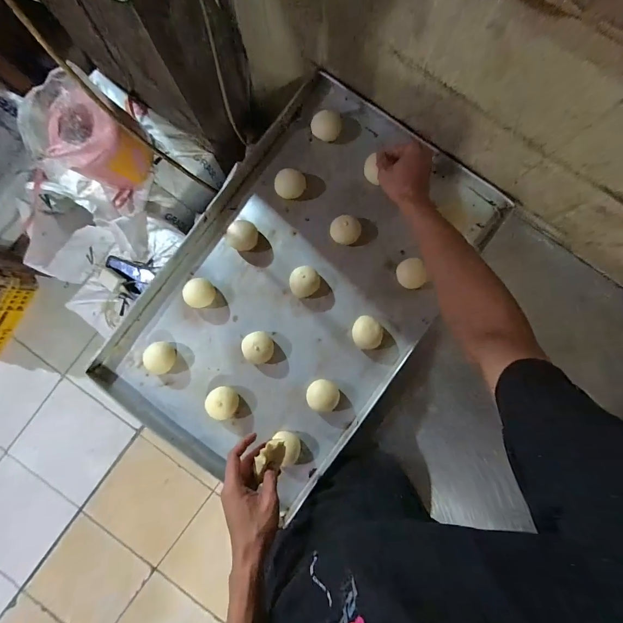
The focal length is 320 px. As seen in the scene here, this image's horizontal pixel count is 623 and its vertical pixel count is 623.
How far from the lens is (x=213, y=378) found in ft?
1.897

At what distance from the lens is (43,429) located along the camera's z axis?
1361mm

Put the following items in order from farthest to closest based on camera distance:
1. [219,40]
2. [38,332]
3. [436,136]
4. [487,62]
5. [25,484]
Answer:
[38,332]
[25,484]
[219,40]
[436,136]
[487,62]

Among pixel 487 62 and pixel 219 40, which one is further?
pixel 219 40

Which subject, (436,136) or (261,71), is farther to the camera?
(261,71)

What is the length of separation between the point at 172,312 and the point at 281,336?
0.209 m

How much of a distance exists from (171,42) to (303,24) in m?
0.227

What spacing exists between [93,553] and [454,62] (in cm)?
201.9

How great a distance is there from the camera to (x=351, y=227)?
57.3 centimetres

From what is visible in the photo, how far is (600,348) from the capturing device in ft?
2.094

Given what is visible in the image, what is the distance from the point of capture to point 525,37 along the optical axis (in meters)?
0.364

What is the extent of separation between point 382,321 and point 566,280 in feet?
1.267

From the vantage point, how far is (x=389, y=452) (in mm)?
568

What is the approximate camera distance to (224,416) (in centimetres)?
55.2

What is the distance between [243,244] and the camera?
58.0cm

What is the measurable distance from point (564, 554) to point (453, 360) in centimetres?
36.1

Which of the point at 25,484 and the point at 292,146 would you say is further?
the point at 25,484

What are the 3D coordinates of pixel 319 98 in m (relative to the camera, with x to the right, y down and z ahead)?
(0.017, -0.428, 0.633)

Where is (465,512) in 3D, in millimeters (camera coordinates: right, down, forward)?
(268, 350, 548)

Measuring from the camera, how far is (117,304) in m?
0.757

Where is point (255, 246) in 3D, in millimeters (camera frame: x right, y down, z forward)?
(-105, -121, 585)

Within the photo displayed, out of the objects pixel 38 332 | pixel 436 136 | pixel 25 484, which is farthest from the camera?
pixel 38 332

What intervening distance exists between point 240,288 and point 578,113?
54.5 cm
